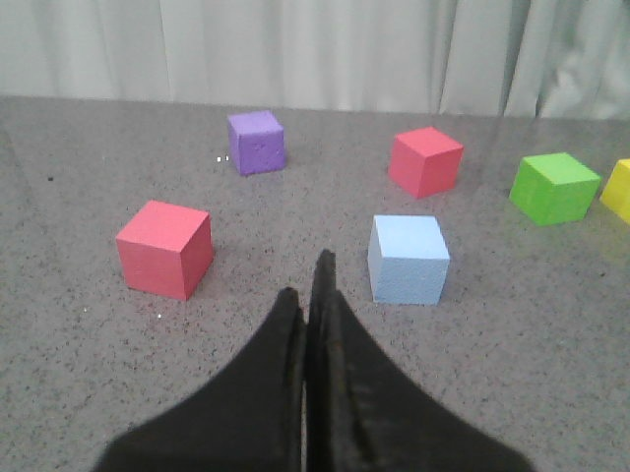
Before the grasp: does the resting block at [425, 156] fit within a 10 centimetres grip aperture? Yes
